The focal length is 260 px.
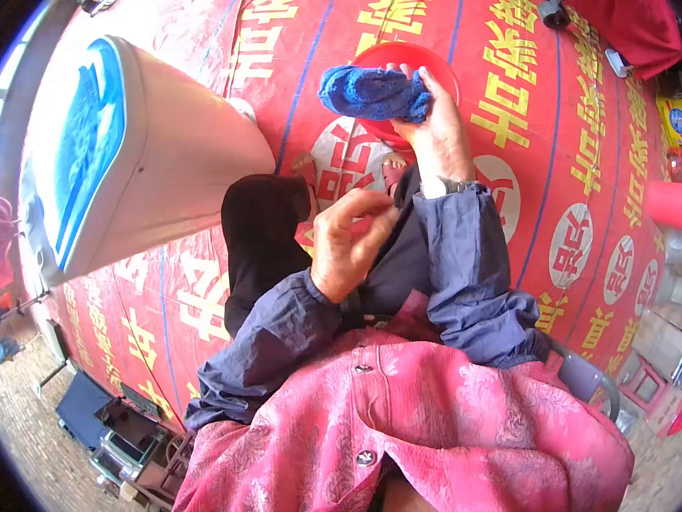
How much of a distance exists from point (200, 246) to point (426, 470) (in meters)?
1.127

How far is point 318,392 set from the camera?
19.6 centimetres

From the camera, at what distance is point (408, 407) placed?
5.77 inches

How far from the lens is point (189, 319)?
111.2cm

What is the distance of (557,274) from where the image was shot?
0.883m

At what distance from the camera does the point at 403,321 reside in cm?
35.6

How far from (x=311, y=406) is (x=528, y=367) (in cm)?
19.7

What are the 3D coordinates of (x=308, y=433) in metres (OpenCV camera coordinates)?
(-0.027, 0.132, 0.163)

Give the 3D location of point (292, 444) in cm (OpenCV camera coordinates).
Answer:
(-3.7, 13.2, 14.9)

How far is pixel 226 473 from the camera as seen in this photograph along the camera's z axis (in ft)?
0.454

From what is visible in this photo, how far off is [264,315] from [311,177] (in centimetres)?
69.5

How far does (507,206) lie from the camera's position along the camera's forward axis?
0.844 m

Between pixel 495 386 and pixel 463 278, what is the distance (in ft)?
0.386

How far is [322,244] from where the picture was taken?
9.97 inches

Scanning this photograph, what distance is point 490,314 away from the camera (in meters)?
0.244

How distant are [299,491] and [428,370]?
0.133 metres

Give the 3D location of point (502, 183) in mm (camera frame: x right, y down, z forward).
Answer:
(602, -279, 831)
